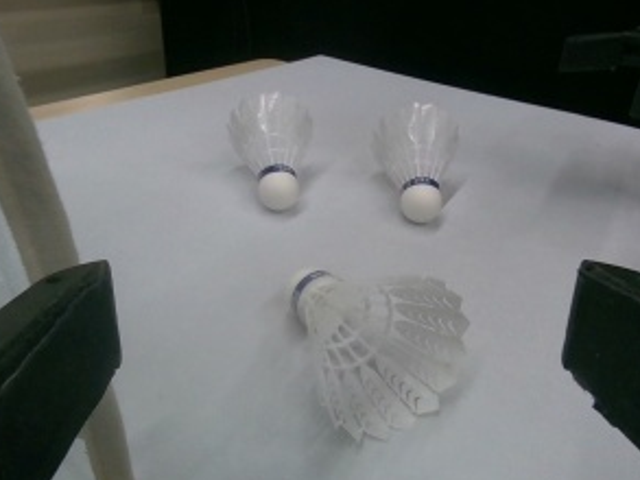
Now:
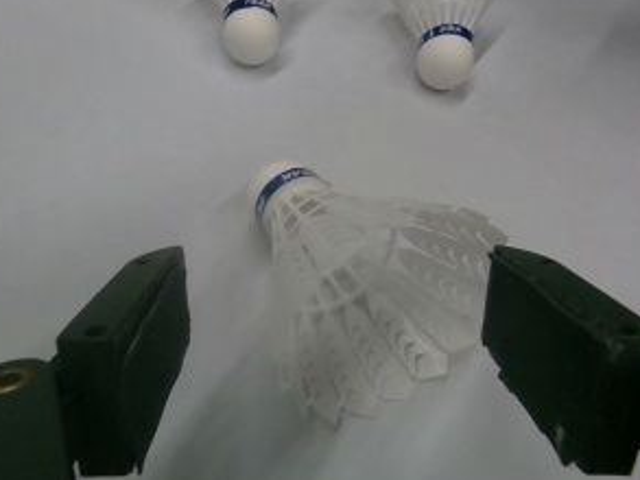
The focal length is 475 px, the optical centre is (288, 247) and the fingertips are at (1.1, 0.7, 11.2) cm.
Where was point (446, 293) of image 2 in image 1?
[431, 349]
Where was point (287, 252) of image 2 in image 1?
[318, 324]
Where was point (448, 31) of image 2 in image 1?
[421, 182]
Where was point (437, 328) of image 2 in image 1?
[428, 376]
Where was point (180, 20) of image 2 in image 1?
[223, 182]
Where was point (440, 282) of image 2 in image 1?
[425, 342]
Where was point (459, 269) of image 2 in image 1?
[437, 329]
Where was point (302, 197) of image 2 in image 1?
[324, 287]
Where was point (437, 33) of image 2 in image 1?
[413, 184]
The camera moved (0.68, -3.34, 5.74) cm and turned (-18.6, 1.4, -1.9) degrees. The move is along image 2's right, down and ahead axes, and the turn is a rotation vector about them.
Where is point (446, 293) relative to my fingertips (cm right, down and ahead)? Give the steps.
In image 1: (431, 349)
Lens distortion: small
Without the rotation = (431, 349) rotated by (18.6, -1.4, 1.9) degrees = (415, 197)
Shift in y = 197 - 293 = -96 px
Pixels from centre = 197 - 247 = -50 px
Depth = (focal length × move down - pixels from centre × move ahead) / shift = (475 × (-3.34) - (-50) × 5.74) / (-96) = (-1586.5 - (-287)) / (-96) = -1299.5 / (-96) = 13.5 cm
Right of the camera = (x - centre x) × depth / focal length = (446 - 288) × 13.5 / 475 = 4.5 cm
Down from the camera = (y - centre y) × depth / focal length = (293 - 247) × 13.5 / 475 = 1.3 cm
Offset = (right, down, depth) - fingertips = (4.5, 1.3, 13.5) - (1.1, 0.7, 11.2) = (3.4, 0.6, 2.3) cm
Between the fingers? no
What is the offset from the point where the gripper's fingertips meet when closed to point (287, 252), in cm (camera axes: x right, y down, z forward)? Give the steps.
In image 1: (318, 324)
Lens distortion: small
Without the rotation = (318, 324) rotated by (18.6, -1.4, 1.9) degrees = (306, 169)
Shift in y = 169 - 252 = -83 px
Pixels from centre = 169 - 247 = -78 px
Depth = (focal length × move down - pixels from centre × move ahead) / shift = (475 × (-3.34) - (-78) × 5.74) / (-83) = (-1586.5 - (-447.72)) / (-83) = -1138.78 / (-83) = 13.7 cm
Right of the camera = (x - centre x) × depth / focal length = (287 - 288) × 13.7 / 475 = 0.0 cm
Down from the camera = (y - centre y) × depth / focal length = (252 - 247) × 13.7 / 475 = 0.1 cm
Offset = (right, down, depth) - fingertips = (0.0, 0.1, 13.7) - (1.1, 0.7, 11.2) = (-1.1, -0.6, 2.5) cm
Between the fingers? no
